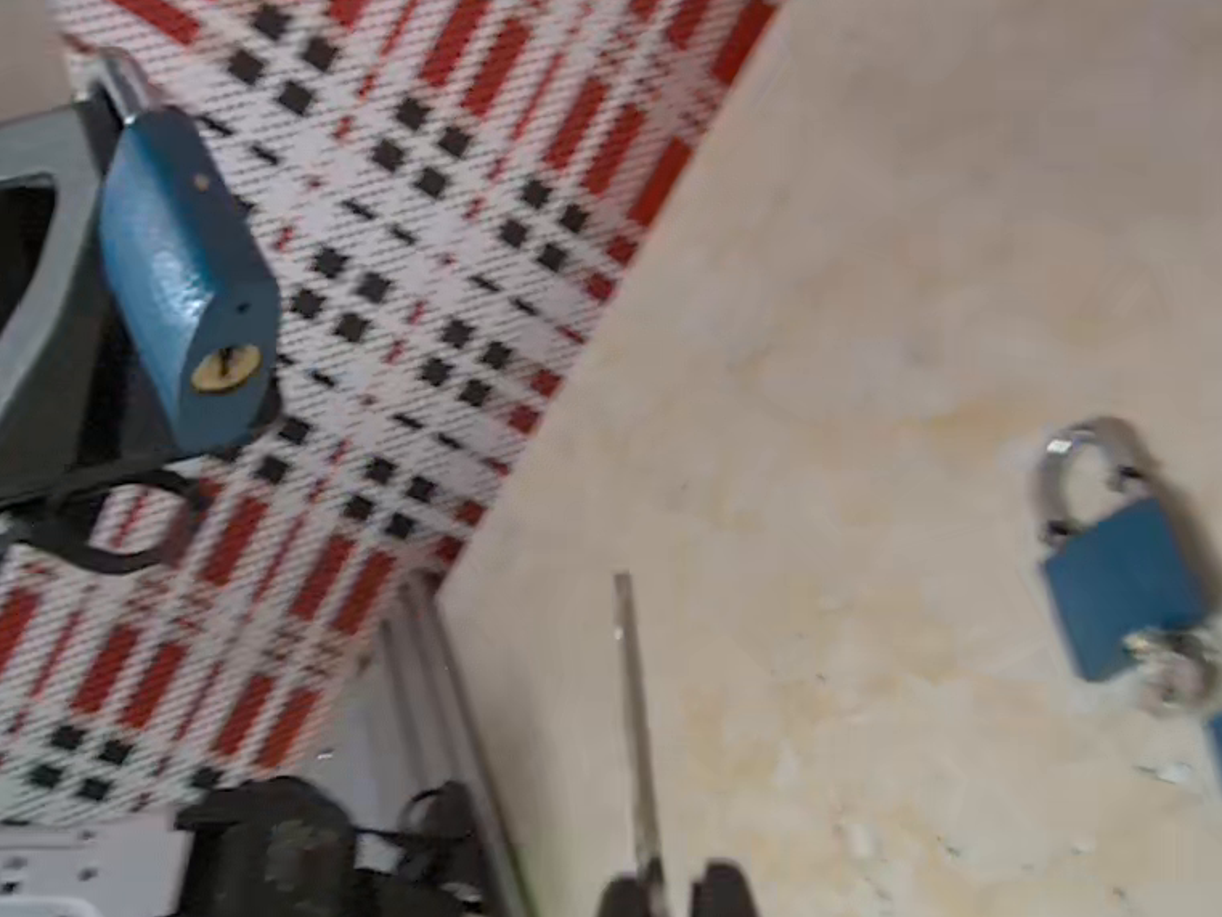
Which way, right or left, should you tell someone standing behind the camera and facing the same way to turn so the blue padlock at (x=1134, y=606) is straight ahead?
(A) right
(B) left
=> A
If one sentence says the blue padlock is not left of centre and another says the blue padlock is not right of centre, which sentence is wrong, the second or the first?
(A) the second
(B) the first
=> A
